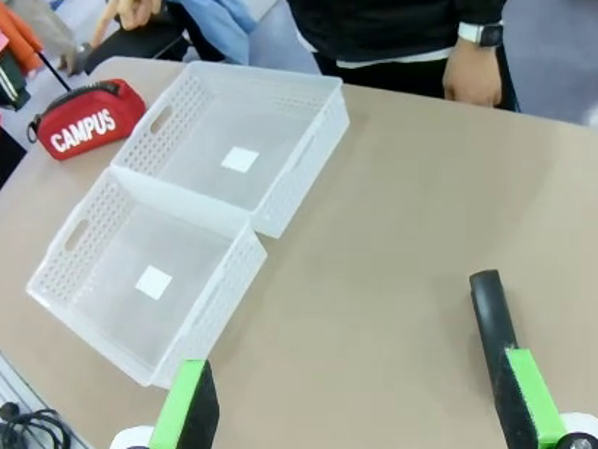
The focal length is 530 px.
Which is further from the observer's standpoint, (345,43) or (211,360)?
(345,43)

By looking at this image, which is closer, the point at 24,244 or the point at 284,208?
the point at 284,208

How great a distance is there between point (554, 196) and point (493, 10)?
27.4cm

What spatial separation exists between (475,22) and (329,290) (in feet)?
1.305

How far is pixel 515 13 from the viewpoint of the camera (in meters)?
2.001

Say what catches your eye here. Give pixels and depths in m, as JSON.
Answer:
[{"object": "stapler", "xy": [490, 321], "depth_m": 0.434}]

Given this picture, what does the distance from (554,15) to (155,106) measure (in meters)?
1.839

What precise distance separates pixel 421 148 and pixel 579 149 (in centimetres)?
19.1

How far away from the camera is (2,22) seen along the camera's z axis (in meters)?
1.721

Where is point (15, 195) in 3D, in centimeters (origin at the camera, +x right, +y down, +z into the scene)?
(-56.8, -5.6, 95.6)

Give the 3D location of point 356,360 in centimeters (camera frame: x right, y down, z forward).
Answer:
(5.6, 13.8, 52.3)

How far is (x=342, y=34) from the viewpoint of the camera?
784mm

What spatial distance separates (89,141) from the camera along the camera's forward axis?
35.61 inches

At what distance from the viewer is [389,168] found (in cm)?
63.2

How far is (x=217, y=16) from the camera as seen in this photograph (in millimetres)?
2126

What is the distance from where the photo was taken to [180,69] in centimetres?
94.0

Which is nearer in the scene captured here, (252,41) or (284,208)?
(284,208)

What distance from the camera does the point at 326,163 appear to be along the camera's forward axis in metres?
0.678
